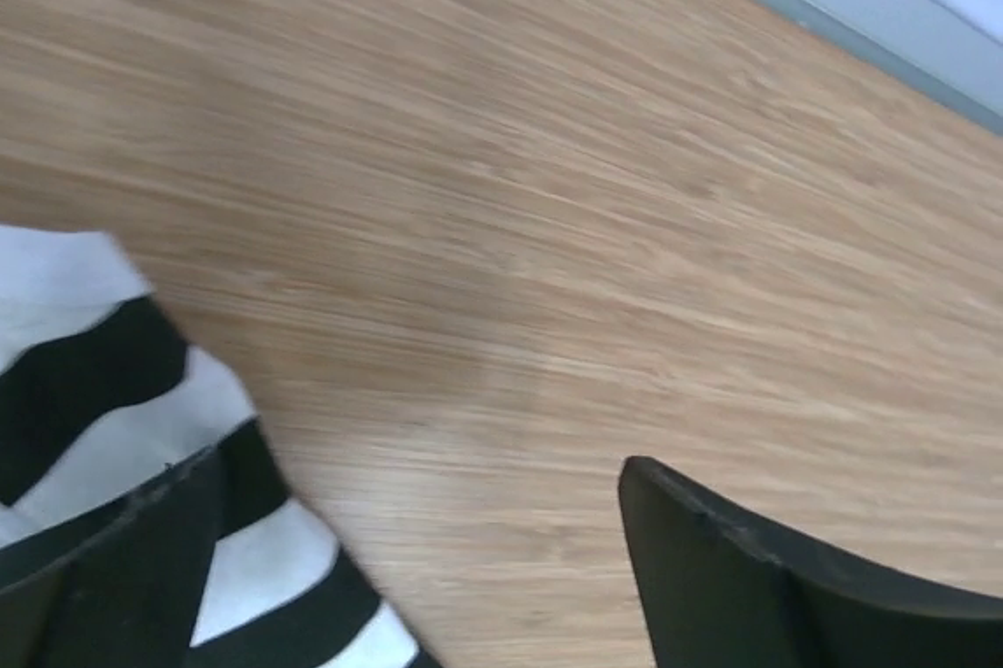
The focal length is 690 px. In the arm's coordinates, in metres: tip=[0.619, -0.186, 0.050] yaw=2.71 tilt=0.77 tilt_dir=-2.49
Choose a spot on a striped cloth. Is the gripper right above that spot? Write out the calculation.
Striped cloth: at (42, 390)
Going straight down, the gripper lands at: (386, 427)
Gap right in the image ≈ -0.074 m
Gap up in the image ≈ 0.018 m
Image right, in the arm's axes = (cos(yaw), sin(yaw)) = (cos(2.71), sin(2.71)) = (-0.908, 0.418)
Image up, in the arm's axes = (-sin(yaw), cos(yaw)) = (-0.418, -0.908)
Move = gap right · image right + gap up · image up = -0.074 · (-0.908, 0.418) + 0.018 · (-0.418, -0.908) = (0.060, -0.047) m
Goal = tip + move = (0.619, -0.186) + (0.060, -0.047) = (0.679, -0.233) m
Length of the move = √(0.060² + (-0.047)²) = 0.076 m
Lined up (within 0.02 m)? 0.076 ≥ 0.02, so no
